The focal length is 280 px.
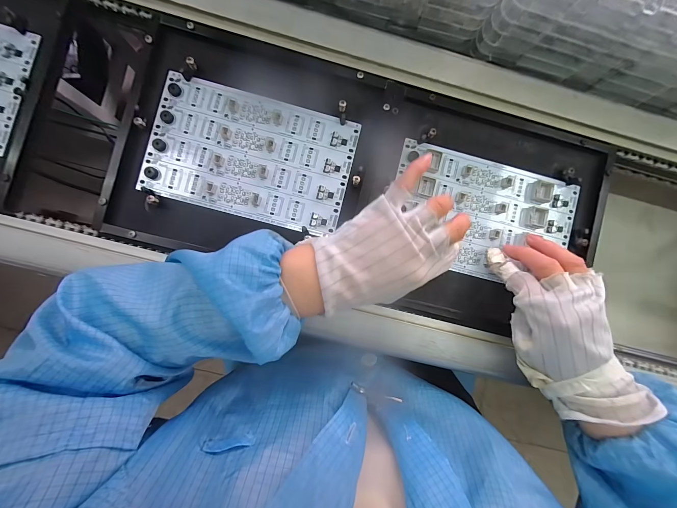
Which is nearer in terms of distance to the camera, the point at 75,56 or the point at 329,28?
the point at 329,28

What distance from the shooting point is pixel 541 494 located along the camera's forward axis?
0.234 m

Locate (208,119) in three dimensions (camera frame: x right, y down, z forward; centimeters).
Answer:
(-13.7, -14.3, 30.1)

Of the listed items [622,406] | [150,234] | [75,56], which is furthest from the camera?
[75,56]

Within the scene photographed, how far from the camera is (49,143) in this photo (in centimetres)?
64.5

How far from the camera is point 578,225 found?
12.61 inches

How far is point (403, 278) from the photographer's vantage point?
9.06 inches

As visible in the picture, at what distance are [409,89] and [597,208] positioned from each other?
0.249 m

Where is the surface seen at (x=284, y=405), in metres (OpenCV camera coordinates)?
(-0.046, 0.129, 0.242)

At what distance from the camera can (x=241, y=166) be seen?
301 millimetres

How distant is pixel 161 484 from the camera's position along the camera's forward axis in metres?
0.167

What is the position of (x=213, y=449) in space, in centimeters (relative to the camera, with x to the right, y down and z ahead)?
(-9.0, 14.1, 20.4)

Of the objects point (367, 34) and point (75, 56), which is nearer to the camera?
point (367, 34)

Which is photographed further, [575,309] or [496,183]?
[496,183]

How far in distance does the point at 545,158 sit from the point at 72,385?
475 mm

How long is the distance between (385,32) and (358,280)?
0.897 feet

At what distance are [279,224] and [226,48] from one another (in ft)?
0.631

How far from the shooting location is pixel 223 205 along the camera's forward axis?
298mm

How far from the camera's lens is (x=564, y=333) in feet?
0.771

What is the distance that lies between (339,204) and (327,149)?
0.060 m

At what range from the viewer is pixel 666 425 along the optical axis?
22.1 centimetres

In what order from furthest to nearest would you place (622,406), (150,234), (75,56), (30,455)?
(75,56), (150,234), (622,406), (30,455)

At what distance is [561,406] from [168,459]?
12.20 inches
